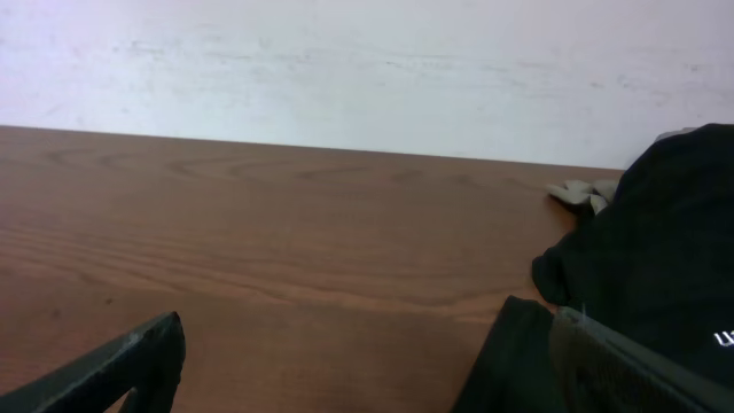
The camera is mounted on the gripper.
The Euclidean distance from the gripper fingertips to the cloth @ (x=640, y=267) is 0.28 metres.
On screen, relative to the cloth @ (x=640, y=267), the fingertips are lower.
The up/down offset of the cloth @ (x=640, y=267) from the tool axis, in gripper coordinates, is 0.09 metres down.
